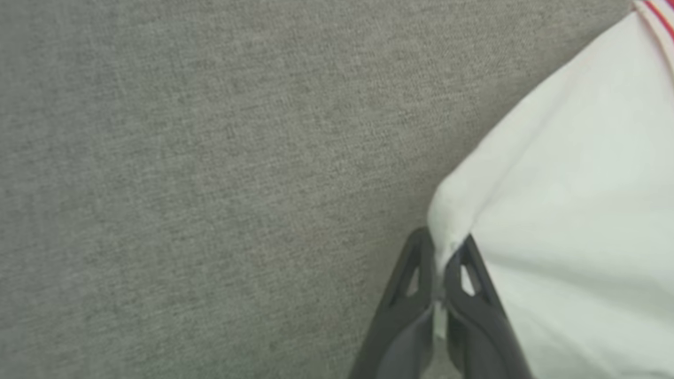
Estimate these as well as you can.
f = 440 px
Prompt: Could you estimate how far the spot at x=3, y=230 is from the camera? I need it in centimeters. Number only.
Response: 14.1

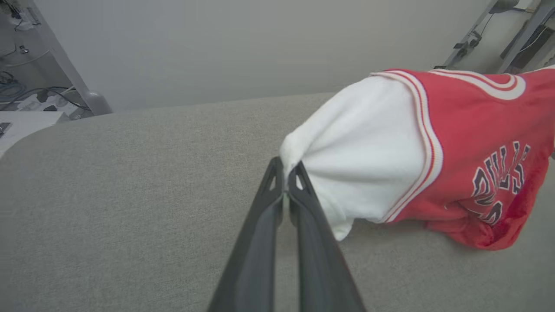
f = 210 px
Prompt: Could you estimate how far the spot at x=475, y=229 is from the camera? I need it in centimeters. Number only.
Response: 26.6

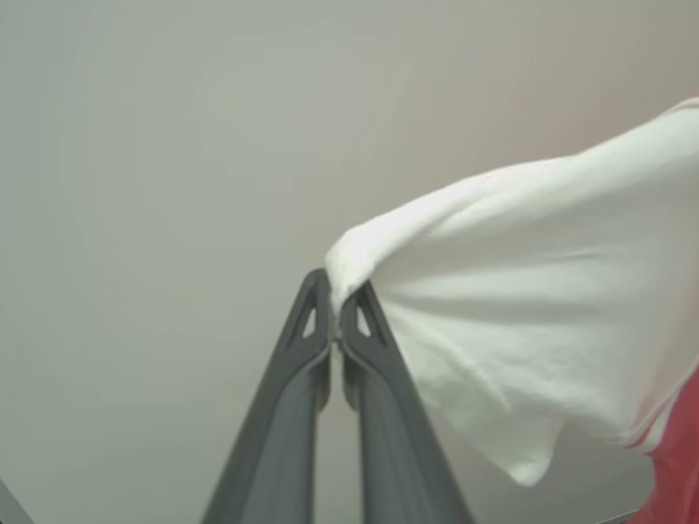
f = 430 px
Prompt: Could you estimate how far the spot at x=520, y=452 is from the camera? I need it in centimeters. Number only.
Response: 14.6

